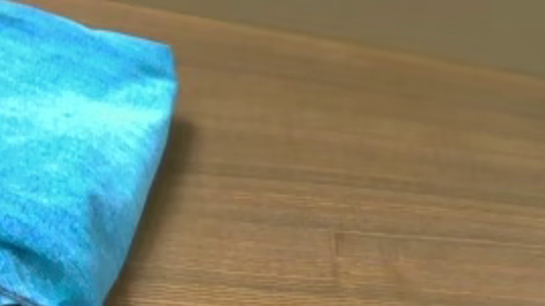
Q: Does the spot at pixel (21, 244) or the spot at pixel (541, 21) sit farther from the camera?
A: The spot at pixel (541, 21)
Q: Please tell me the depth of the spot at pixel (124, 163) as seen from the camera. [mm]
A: 347 millimetres
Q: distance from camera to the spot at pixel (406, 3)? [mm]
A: 601 millimetres
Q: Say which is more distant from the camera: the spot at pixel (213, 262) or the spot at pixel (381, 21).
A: The spot at pixel (381, 21)
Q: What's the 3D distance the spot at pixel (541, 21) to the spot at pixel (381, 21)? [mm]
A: 160 millimetres
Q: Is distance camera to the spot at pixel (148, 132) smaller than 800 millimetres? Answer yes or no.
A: Yes
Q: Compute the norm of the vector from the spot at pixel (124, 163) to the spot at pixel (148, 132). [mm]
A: 33 millimetres
